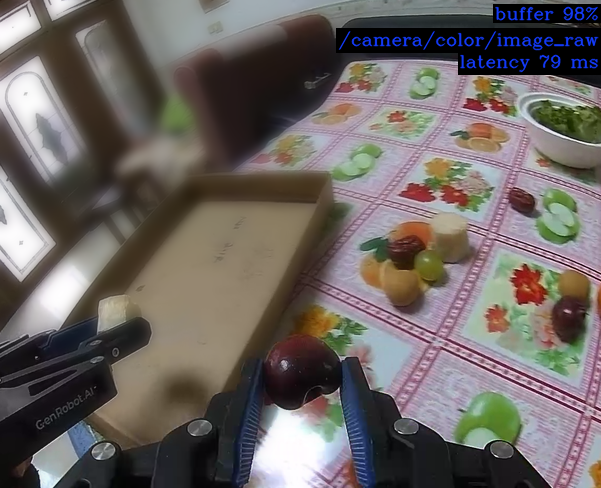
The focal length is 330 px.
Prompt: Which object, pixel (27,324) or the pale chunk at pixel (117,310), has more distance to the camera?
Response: pixel (27,324)

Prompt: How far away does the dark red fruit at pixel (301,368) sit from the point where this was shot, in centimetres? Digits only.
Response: 10.4

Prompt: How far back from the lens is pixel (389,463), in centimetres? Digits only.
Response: 6.0

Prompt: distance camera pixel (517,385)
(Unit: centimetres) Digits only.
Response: 16.0

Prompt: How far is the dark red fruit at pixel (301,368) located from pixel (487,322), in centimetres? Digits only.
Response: 16.4

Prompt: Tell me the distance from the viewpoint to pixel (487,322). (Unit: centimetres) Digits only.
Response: 20.0

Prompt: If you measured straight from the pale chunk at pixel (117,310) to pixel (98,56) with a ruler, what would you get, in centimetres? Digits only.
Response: 336.1

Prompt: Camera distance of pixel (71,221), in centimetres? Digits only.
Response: 254.3

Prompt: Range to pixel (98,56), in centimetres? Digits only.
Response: 229.6

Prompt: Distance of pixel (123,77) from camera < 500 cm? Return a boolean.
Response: true

